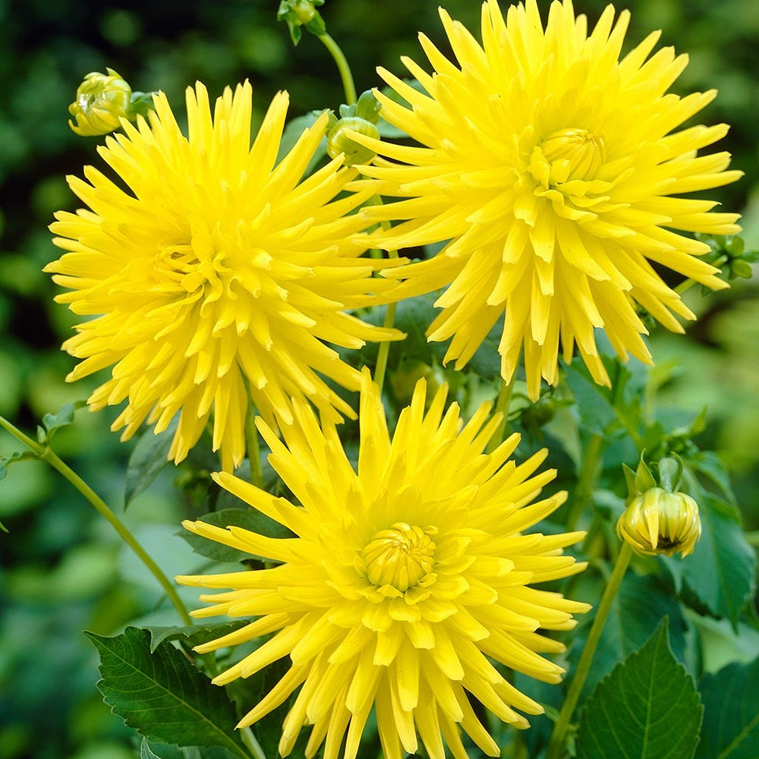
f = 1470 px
distance the surface at 659,518 to the surface at 346,247	14.1 centimeters
lens-to-yellow flower bud at 660,523 distance	49.0 centimeters
the surface at 659,518 z-depth	49.0 centimeters
lens-to-surface at 346,247 distance	51.1 centimeters
viewer distance to the surface at 461,628	48.5 centimeters
